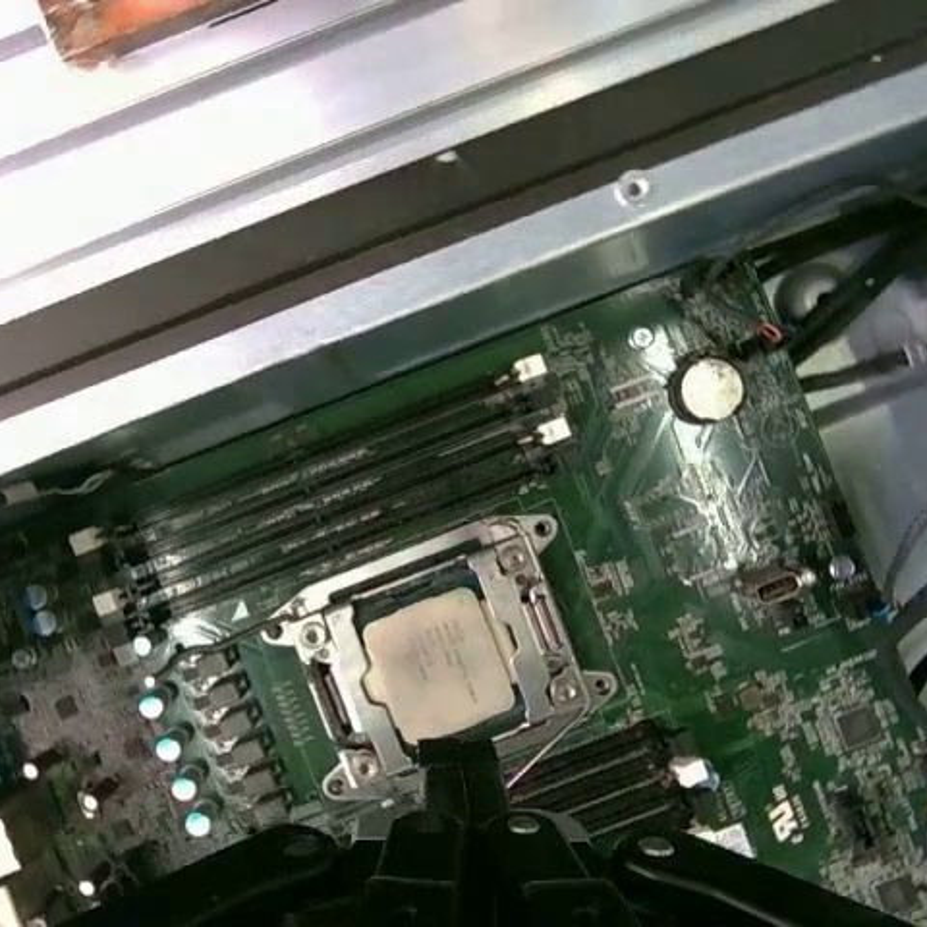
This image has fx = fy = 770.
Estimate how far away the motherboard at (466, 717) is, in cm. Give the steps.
Physical size ≈ 28.7 cm
Edge pixels: (37, 866), (870, 579)
Size in the image = √((870 - 37)² + (866 - 579)²) = 881 px
Depth = focal length · physical size / size in the image = 770 · 28.7 / 881 = 25.1 cm
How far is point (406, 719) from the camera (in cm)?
24.5
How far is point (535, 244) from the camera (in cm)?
10.1
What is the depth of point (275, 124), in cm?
27.3
